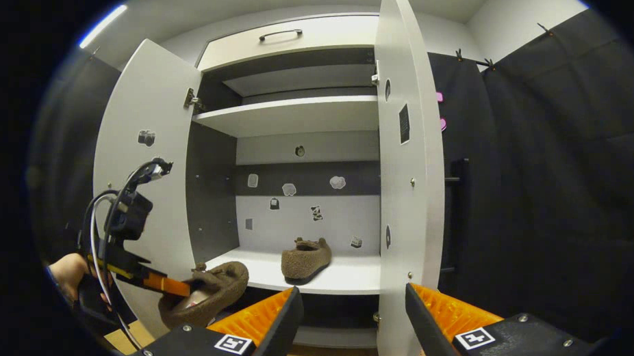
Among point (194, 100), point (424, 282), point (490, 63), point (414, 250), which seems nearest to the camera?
point (424, 282)

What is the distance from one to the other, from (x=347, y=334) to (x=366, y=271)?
8.60 inches

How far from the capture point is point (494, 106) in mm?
834

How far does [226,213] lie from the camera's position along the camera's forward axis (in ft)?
2.444

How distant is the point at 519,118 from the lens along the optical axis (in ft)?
2.198

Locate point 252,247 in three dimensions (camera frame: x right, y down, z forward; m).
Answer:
(-0.261, 0.302, 0.795)

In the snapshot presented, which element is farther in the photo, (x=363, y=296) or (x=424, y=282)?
(x=363, y=296)

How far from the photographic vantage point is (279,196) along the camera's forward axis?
2.590 ft

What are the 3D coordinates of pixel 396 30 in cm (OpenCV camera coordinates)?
(8.9, -21.4, 20.2)

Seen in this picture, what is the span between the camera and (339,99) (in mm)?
470

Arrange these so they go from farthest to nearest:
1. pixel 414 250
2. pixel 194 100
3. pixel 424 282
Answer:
pixel 194 100 > pixel 414 250 > pixel 424 282

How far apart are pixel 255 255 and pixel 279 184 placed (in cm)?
30.3

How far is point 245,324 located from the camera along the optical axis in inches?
3.63

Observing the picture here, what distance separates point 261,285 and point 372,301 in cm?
38.6

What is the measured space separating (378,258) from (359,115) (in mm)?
492

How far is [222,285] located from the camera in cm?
32.5

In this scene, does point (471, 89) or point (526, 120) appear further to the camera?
point (471, 89)

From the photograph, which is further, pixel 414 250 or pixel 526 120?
pixel 526 120

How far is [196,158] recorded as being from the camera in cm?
57.6

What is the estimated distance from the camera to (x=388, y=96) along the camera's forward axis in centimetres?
30.5

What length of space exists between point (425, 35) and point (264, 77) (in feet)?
3.525

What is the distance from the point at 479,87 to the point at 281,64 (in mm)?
1022

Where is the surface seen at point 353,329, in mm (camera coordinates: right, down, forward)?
(83, 476, 465)
